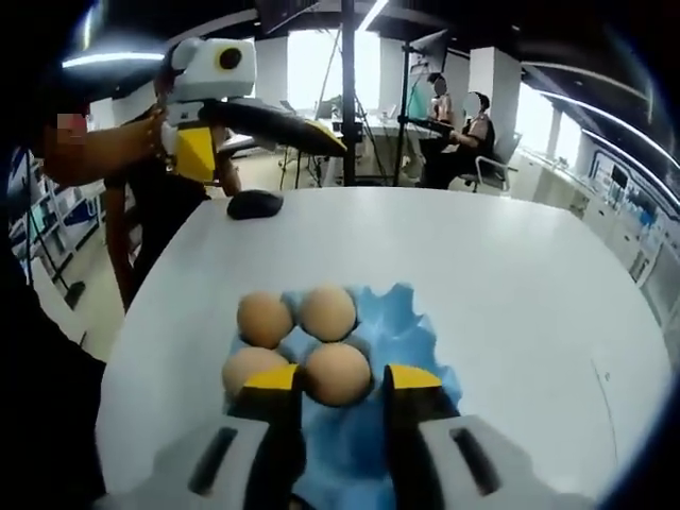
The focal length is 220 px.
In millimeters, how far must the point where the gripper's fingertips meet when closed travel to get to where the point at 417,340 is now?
48

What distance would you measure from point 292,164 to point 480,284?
3.303 meters

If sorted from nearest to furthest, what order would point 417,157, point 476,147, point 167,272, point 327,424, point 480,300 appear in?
point 327,424 → point 480,300 → point 167,272 → point 476,147 → point 417,157

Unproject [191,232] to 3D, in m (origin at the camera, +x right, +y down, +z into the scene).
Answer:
(-0.256, -0.050, 0.312)

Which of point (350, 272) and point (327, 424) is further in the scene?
point (350, 272)

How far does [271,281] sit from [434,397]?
200 mm

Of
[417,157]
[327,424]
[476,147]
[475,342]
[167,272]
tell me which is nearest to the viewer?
[327,424]

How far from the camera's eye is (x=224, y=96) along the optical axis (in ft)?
0.463

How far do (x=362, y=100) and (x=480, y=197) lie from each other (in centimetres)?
395.3

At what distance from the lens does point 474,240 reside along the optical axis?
30.1cm

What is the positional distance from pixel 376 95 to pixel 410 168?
2435 millimetres

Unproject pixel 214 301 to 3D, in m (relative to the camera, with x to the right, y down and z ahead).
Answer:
(-0.137, 0.042, 0.206)

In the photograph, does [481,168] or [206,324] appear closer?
[206,324]

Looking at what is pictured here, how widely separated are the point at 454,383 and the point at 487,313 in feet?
0.387

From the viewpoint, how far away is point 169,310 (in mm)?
190

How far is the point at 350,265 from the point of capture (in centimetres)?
25.4

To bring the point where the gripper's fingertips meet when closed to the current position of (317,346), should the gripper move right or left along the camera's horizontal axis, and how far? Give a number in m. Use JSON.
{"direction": "left", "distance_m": 0.029}

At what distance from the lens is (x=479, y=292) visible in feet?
0.723

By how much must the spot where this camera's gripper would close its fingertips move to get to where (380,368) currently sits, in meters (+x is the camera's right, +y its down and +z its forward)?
(0.012, 0.012, 0.001)

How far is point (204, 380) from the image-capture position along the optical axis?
139mm

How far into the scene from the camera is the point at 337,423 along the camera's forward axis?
10.2 centimetres

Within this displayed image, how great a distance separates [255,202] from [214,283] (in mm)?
161

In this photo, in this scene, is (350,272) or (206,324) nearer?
(206,324)

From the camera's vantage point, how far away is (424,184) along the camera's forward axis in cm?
190.8

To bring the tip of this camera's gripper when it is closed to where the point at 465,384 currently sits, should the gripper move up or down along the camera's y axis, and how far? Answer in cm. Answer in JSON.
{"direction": "down", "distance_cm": 4.5}

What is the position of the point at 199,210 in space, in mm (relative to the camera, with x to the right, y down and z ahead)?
(-290, -103, 374)

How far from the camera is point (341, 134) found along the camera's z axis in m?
0.469
